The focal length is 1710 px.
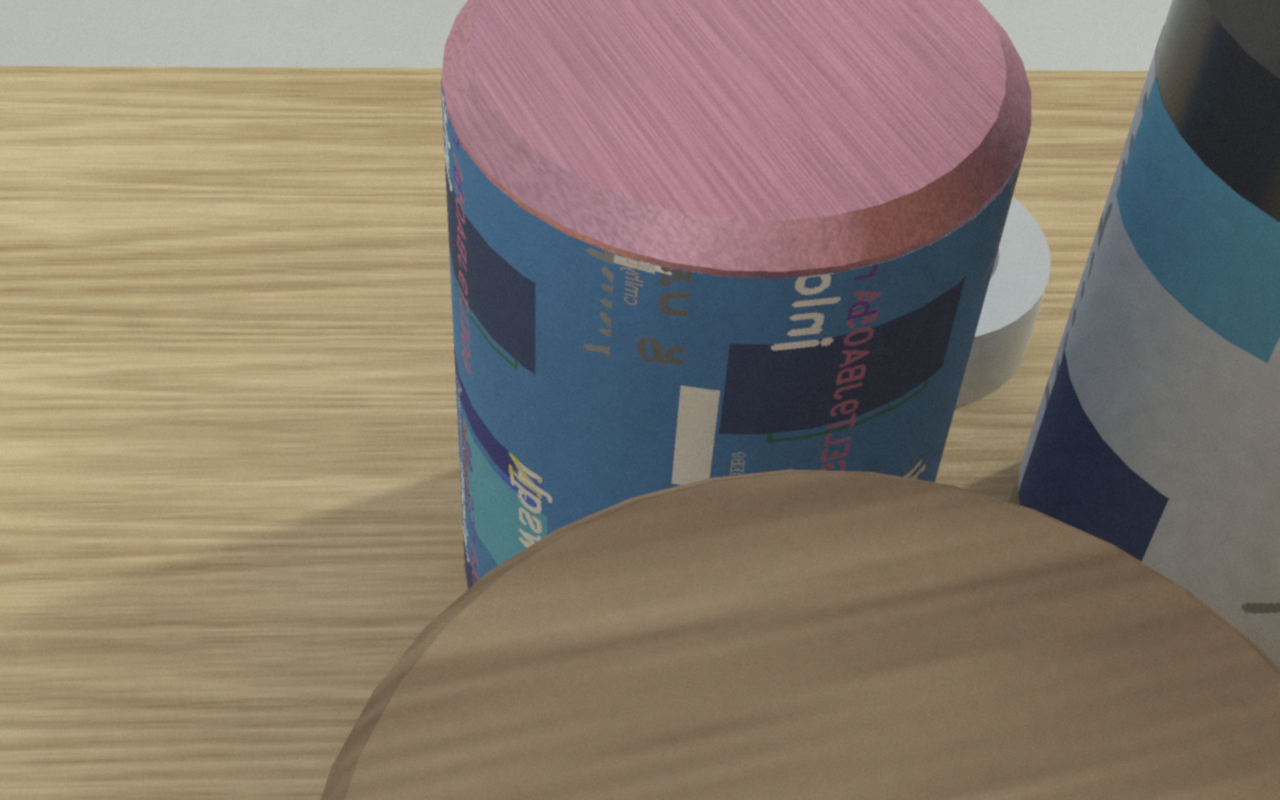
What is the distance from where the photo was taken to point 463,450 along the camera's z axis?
25.3cm

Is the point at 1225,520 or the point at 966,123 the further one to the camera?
the point at 1225,520

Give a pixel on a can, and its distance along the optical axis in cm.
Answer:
(714, 242), 19.0 cm

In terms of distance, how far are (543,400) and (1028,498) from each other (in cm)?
10.1

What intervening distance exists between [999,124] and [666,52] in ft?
0.135

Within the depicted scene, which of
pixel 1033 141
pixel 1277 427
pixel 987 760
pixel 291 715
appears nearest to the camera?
pixel 987 760

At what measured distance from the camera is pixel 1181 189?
220mm

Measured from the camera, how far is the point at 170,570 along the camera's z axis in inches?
11.38

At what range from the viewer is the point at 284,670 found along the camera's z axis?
0.277m

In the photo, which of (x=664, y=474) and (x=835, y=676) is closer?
(x=835, y=676)

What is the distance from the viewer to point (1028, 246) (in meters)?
0.326

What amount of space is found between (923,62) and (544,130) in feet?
0.160

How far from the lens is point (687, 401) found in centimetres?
20.7

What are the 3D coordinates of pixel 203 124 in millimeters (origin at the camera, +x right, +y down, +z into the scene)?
(-94, -59, 369)

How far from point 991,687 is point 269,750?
17.6 cm

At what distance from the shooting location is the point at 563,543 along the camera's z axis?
121mm

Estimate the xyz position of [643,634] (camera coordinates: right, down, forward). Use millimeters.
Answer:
(0, 16, 116)

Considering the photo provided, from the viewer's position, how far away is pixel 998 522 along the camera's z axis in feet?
0.407
